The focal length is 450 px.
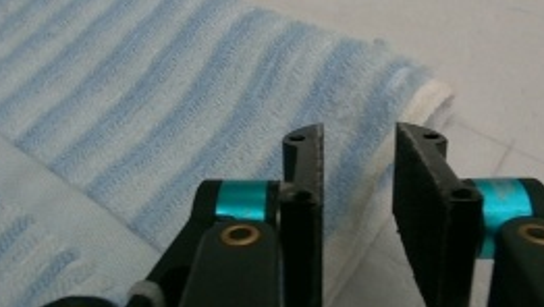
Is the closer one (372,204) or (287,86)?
(372,204)

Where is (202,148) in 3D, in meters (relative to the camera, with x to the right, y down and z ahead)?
(-0.019, -0.002, 0.130)

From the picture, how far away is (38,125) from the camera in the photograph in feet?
0.521

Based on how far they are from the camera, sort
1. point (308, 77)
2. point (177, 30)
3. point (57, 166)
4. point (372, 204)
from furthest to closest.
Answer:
point (177, 30) > point (57, 166) > point (308, 77) > point (372, 204)

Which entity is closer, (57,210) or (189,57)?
(57,210)

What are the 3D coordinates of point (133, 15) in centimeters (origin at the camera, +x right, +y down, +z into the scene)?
(-5.3, -5.4, 17.9)

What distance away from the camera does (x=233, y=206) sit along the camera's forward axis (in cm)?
7.7

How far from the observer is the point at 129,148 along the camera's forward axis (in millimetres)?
147

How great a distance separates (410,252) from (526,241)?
0.028 meters

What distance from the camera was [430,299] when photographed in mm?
77

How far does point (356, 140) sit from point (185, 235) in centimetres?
5.3

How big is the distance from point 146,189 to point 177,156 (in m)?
0.013

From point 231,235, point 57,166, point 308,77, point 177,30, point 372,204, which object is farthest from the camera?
point 177,30

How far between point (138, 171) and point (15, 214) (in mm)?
37

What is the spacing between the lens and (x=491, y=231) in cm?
6.9

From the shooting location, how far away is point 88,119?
0.511ft

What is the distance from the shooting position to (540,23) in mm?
150

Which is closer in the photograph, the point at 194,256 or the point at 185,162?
the point at 194,256

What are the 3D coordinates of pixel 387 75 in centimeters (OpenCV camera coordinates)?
(3.0, -2.0, 11.5)

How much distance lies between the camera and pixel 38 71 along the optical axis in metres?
0.175

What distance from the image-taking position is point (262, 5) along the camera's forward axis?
0.582 feet

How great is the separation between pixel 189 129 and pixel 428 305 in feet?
0.281

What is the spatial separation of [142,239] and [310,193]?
0.071m
